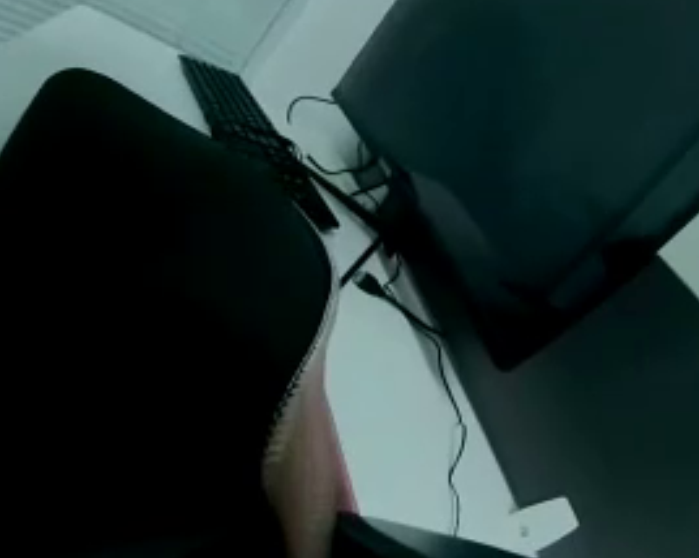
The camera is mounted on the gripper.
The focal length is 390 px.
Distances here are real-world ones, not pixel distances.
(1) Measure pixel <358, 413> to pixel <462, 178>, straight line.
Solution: Looks like 0.256 m.
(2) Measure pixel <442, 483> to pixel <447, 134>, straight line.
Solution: Looks like 0.365 m.
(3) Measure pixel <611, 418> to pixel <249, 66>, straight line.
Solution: Looks like 0.881 m.
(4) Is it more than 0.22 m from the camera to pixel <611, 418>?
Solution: yes
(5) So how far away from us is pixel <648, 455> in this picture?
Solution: It's about 0.281 m away.
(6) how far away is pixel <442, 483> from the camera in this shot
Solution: 0.316 m, roughly.
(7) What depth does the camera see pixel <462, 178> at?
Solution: I'd estimate 0.402 m.
